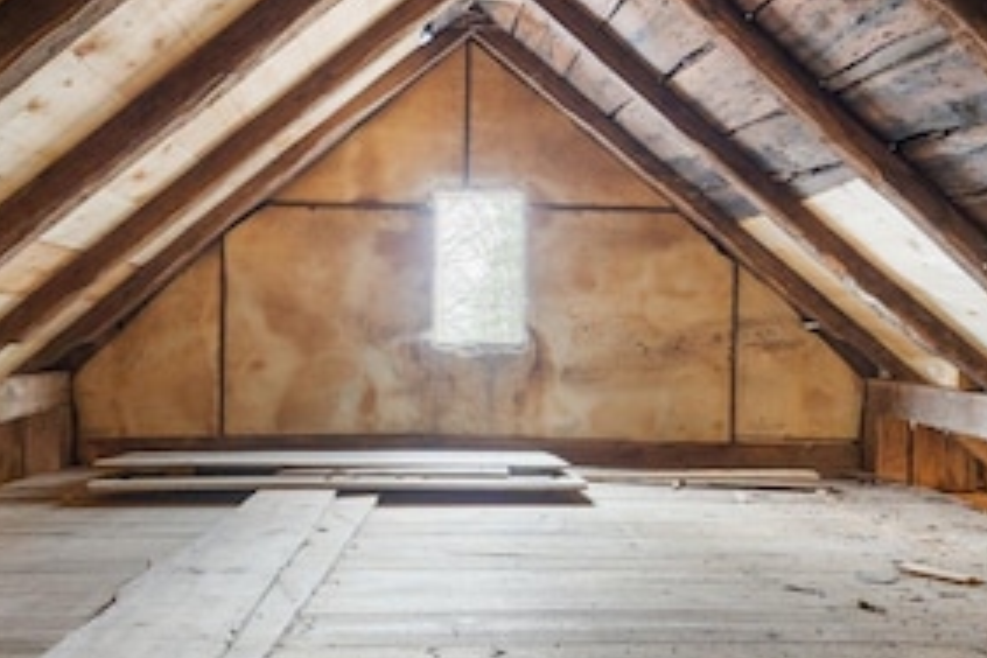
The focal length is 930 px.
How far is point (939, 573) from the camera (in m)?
2.81
